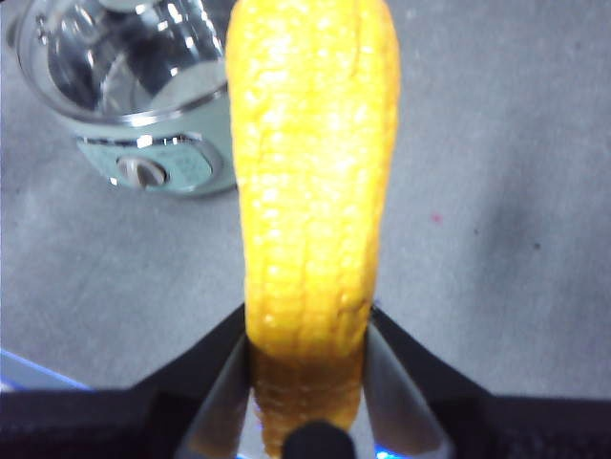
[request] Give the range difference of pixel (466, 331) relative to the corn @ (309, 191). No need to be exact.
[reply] Approximately 277 mm
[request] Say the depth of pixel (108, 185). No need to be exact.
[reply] Approximately 469 mm
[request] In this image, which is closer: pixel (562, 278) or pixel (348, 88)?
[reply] Pixel (348, 88)
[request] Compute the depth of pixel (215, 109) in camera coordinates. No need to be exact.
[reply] Approximately 333 mm
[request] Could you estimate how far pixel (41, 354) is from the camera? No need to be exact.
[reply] Approximately 403 mm
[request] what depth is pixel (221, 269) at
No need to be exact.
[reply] Approximately 417 mm
